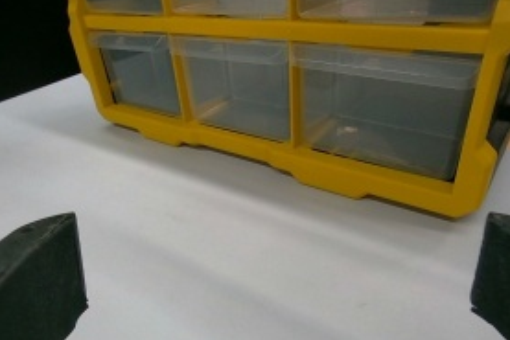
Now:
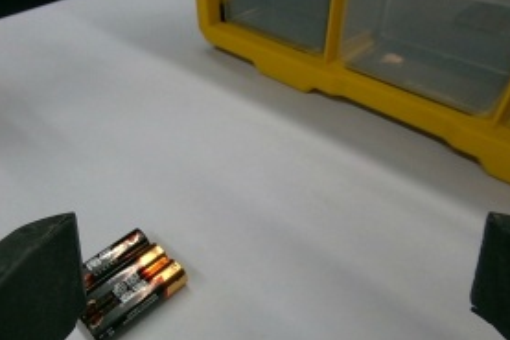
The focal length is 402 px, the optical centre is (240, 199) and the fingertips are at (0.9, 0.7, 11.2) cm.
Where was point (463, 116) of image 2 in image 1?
[274, 144]
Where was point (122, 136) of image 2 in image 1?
[26, 195]
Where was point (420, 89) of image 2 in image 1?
[247, 129]
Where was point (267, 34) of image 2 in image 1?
[147, 107]
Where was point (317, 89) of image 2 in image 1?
[184, 142]
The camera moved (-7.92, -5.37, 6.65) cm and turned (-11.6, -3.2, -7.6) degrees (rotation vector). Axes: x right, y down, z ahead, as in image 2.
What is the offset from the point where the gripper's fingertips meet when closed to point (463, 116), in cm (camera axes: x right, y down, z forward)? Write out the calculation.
In image 1: (274, 144)
Lens distortion: small
Corrected for the turn = (274, 144) rotated by (11.6, 3.2, 7.6) degrees = (312, 64)
Disparity in x = 312 − 463 = -151 px
Pixels from centre = 312 − 240 = 72 px
Depth = (focal length × move right − pixels from centre × move ahead) / disparity = (402 × (-7.92) − 72 × 6.65) / (-151) = (-3183.84 − 478.8) / (-151) = -3662.64 / (-151) = 24.3 cm
Right of the camera = (x − centre x) × depth / focal length = (463 − 240) × 24.3 / 402 = 13.5 cm
Down from the camera = (y − centre y) × depth / focal length = (116 − 199) × 24.3 / 402 = -5.0 cm
From the fingertips = (right, down, depth) − fingertips = (13.5, -5.0, 24.3) − (0.9, 0.7, 11.2) = (12.6, -5.7, 13.1) cm
Between the fingers? no
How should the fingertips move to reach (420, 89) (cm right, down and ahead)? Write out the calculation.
In image 1: (247, 129)
Lens distortion: small
Corrected for the turn = (247, 129) rotated by (11.6, 3.2, 7.6) degrees = (286, 44)
Disparity in x = 286 − 420 = -134 px
Pixels from centre = 286 − 240 = 46 px
Depth = (focal length × move right − pixels from centre × move ahead) / disparity = (402 × (-7.92) − 46 × 6.65) / (-134) = (-3183.84 − 305.9) / (-134) = -3489.74 / (-134) = 26.0 cm
Right of the camera ≈ 11.8 cm
Down from the camera ≈ -7.2 cm
From the fingertips = (right, down, depth) − fingertips = (11.8, -7.2, 26.0) − (0.9, 0.7, 11.2) = (10.9, -7.9, 14.8) cm
Between the fingers? no
